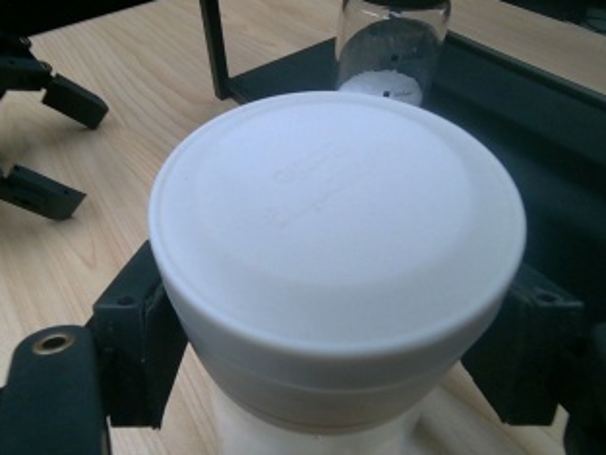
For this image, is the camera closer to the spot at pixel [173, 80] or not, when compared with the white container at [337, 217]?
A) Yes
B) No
B)

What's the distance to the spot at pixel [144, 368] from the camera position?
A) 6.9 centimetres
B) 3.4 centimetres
A)

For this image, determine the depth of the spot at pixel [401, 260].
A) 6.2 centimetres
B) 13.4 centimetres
A)

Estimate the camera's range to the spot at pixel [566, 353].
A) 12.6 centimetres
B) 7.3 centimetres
B)

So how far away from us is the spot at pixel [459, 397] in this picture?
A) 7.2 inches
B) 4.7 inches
A)

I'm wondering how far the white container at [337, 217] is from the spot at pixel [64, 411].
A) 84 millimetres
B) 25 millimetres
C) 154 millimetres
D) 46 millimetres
D)

